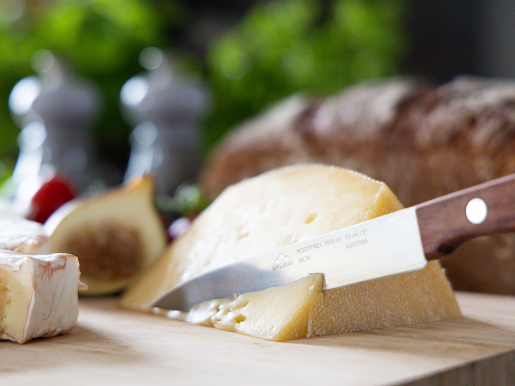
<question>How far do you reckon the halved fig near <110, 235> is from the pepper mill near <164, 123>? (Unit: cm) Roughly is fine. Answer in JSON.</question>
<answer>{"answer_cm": 22}</answer>
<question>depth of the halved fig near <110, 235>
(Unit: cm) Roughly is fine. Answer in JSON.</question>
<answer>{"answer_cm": 48}</answer>
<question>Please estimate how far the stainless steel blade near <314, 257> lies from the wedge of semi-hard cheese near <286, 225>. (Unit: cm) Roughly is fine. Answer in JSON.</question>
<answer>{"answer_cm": 4}</answer>
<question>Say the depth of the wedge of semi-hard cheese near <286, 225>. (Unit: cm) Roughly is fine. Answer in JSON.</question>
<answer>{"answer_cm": 40}</answer>
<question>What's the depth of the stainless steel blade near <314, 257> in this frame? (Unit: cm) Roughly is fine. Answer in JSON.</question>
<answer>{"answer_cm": 36}</answer>
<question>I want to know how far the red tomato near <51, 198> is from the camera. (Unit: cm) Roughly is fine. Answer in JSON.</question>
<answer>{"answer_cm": 54}</answer>
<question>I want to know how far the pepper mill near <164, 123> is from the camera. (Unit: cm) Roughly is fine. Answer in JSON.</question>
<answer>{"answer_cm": 69}</answer>
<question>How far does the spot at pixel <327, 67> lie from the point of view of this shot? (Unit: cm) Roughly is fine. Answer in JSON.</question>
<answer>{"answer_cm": 82}</answer>
